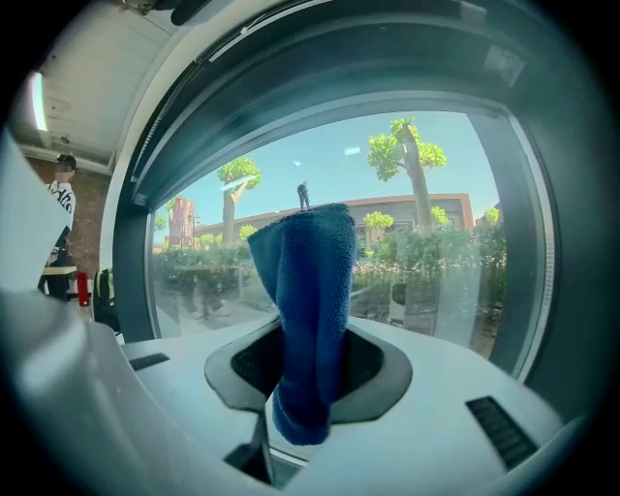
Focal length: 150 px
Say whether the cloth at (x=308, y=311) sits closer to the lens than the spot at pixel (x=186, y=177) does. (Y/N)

Y

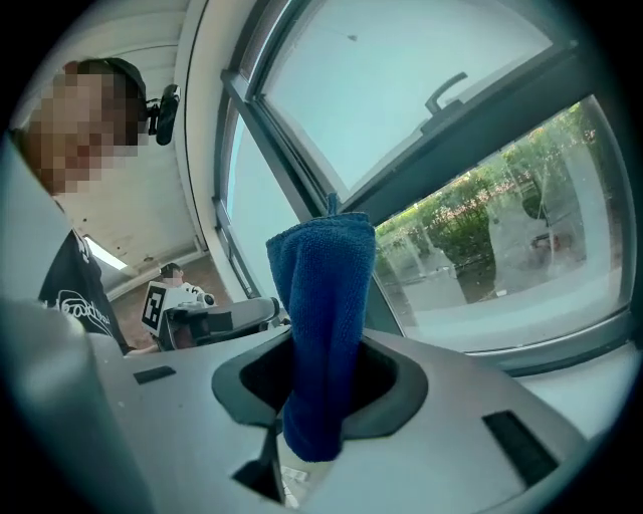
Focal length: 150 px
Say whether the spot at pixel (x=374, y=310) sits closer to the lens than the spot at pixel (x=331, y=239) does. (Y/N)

N

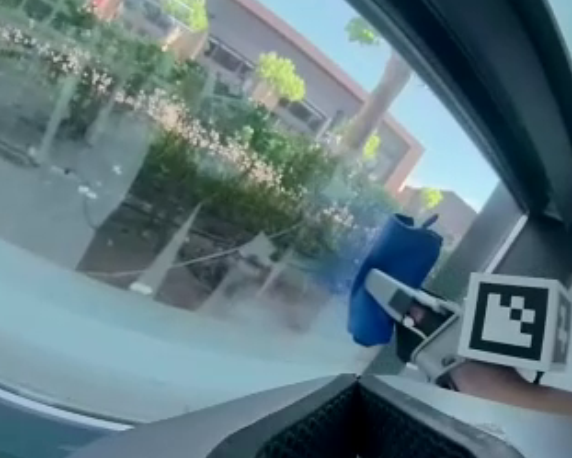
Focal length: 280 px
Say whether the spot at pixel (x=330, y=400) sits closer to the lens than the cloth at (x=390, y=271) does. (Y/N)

Y

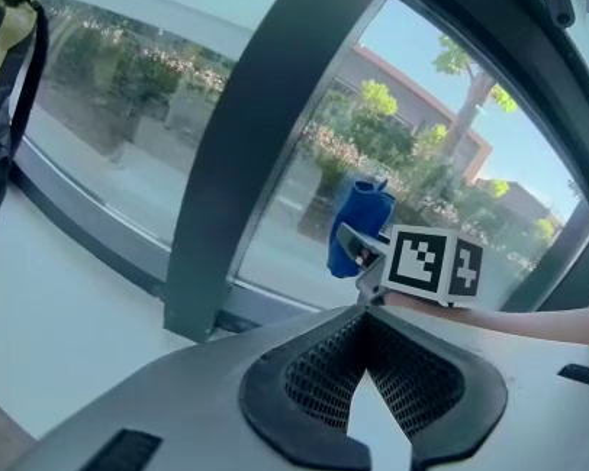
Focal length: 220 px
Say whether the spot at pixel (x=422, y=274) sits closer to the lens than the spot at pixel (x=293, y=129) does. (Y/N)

Y

